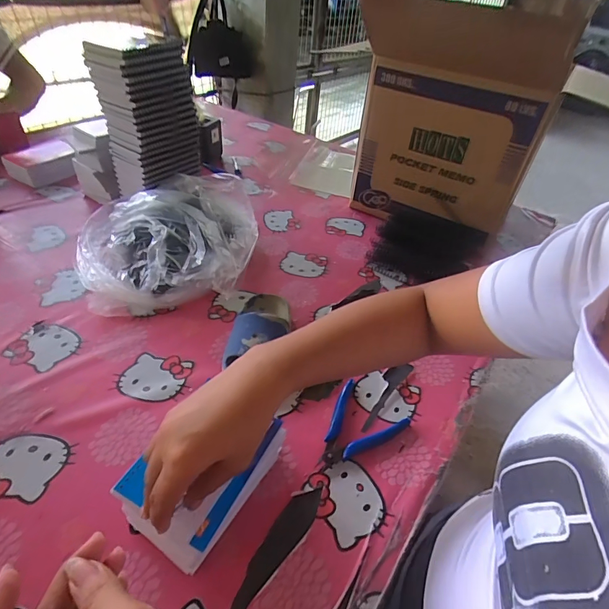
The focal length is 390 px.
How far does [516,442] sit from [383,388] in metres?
0.286

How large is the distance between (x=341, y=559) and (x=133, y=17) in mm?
2244

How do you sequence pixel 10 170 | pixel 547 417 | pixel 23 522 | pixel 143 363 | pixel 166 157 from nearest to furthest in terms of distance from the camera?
pixel 547 417, pixel 23 522, pixel 143 363, pixel 166 157, pixel 10 170

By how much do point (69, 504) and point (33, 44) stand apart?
175.5 centimetres

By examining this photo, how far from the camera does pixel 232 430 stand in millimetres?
271

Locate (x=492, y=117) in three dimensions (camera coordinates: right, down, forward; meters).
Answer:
(0.295, -0.293, 0.605)

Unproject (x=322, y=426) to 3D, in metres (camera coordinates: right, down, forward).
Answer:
(0.022, 0.145, 0.464)

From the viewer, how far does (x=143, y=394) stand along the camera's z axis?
1.545ft

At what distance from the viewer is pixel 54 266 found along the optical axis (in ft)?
2.084

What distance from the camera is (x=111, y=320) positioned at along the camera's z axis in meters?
0.556

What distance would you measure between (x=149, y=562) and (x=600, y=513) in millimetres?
347

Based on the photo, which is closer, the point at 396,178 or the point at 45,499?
the point at 45,499

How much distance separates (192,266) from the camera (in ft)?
1.765

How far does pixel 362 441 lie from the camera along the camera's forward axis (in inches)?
17.34

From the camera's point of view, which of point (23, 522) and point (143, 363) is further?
point (143, 363)

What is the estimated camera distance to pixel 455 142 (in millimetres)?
660

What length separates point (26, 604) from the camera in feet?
1.060

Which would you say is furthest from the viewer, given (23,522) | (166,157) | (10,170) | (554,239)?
(10,170)

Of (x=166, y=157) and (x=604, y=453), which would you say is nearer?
(x=604, y=453)

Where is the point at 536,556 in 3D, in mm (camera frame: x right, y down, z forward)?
(108, 117, 180)

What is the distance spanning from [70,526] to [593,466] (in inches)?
16.65

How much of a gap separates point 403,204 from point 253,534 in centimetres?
63.7

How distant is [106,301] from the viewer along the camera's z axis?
55.8 centimetres
